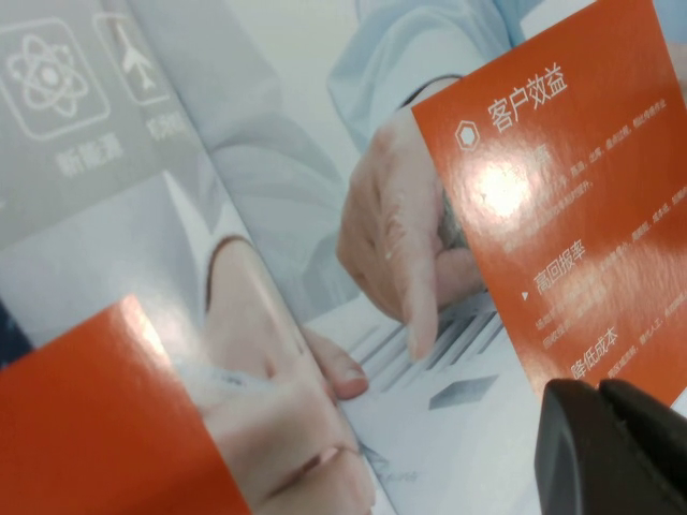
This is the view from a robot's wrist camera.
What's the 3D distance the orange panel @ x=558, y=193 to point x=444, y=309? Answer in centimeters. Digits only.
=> 5.3
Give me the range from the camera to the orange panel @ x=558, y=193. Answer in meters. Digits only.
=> 0.190
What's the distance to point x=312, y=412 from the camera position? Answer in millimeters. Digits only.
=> 132
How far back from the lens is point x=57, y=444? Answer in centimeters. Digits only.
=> 9.2
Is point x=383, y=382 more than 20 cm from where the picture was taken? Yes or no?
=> no
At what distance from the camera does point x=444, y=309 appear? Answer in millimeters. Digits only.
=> 169
